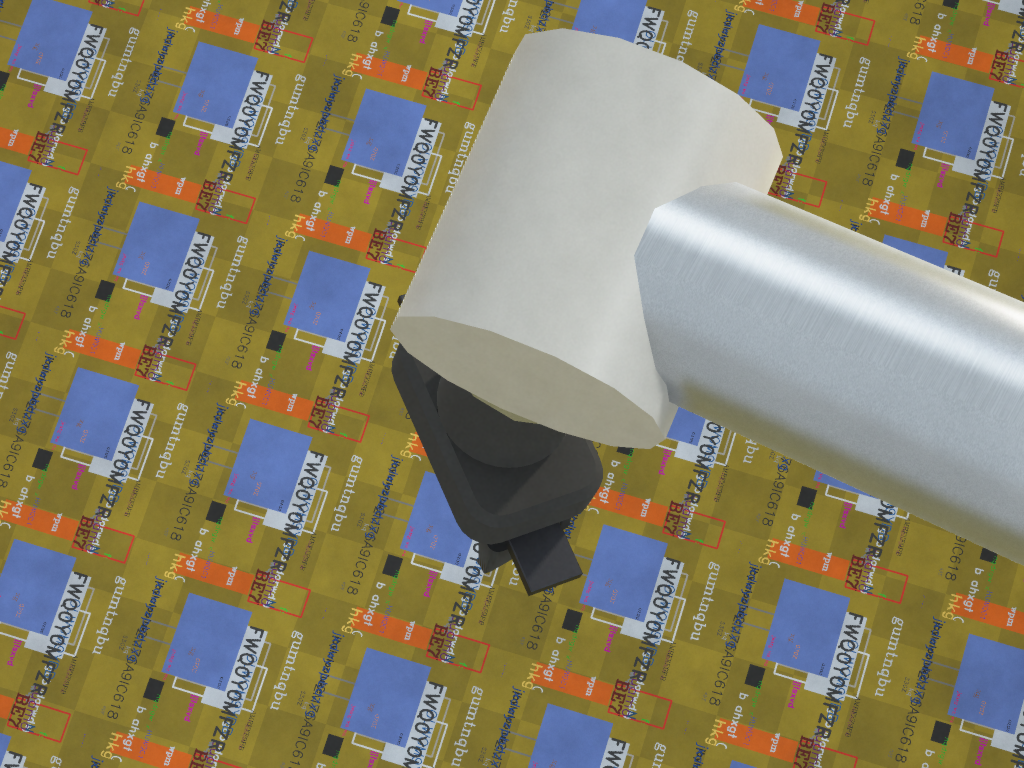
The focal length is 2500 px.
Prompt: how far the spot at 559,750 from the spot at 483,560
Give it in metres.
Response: 1.03 metres

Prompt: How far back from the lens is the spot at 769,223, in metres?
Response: 0.78 metres

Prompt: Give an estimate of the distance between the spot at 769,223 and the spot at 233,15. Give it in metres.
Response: 1.47 metres

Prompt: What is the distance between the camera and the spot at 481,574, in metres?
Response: 2.05 metres

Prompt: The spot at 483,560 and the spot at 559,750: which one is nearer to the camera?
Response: the spot at 483,560

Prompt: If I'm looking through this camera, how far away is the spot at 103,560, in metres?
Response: 2.07 metres

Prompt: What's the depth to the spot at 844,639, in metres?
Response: 2.03 metres

